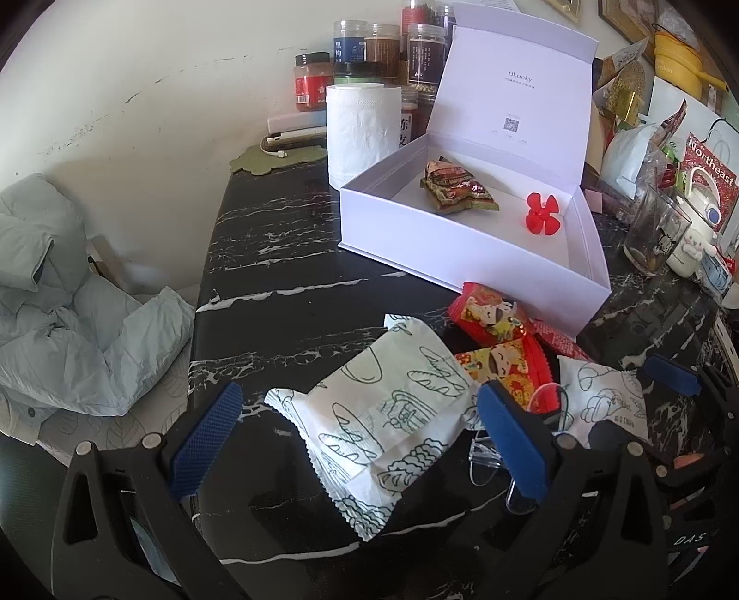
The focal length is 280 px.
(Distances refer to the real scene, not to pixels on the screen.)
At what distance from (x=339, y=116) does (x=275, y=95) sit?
10.66 inches

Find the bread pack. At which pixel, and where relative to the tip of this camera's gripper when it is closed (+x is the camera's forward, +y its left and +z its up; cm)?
[388,416], offset (-2.4, -1.1, -1.3)

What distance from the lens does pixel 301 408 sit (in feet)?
0.388

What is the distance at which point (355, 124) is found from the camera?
0.261m

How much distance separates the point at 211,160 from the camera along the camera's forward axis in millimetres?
463

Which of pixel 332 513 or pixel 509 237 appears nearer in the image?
pixel 332 513

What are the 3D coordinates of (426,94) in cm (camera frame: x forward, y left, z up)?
(34.0, -9.9, 30.2)

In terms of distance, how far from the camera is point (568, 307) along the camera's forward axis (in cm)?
16.9

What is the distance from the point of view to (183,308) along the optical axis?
508 mm

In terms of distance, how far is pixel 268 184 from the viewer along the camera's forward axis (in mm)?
350

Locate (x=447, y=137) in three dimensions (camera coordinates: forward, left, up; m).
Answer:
(0.329, -0.118, 0.215)

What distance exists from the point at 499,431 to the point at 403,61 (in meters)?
0.502

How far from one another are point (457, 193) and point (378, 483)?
0.267 metres

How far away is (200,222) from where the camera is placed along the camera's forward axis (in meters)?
0.551

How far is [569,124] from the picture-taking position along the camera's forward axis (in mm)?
251

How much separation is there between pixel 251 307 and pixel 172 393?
1.258 feet

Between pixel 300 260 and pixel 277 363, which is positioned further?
pixel 300 260

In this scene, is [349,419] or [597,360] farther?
[597,360]
